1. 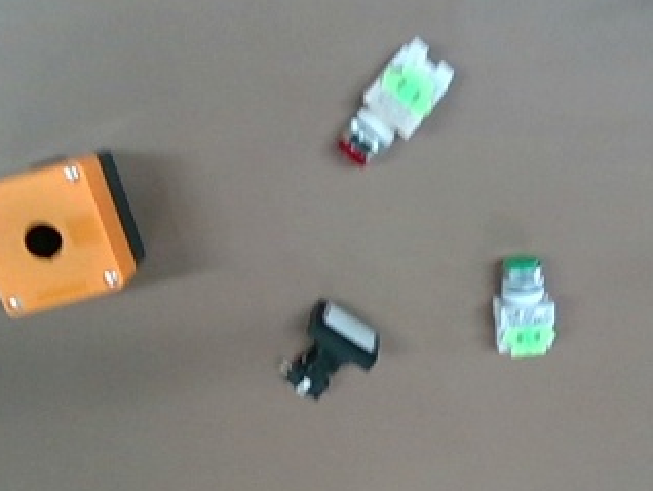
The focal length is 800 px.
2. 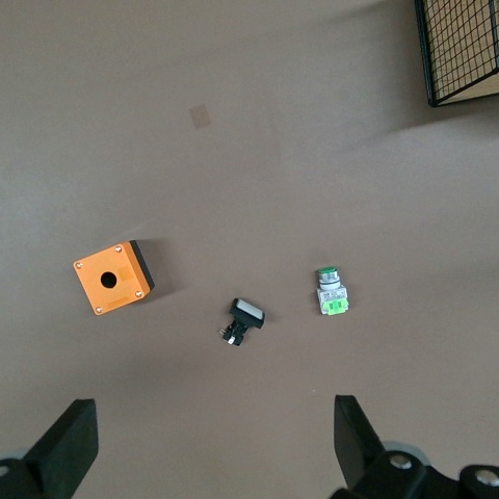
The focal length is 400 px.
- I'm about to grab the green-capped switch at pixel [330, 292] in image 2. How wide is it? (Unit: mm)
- About 39 mm, judging by the image.
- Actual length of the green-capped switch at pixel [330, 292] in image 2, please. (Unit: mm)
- I'd guess 66 mm.
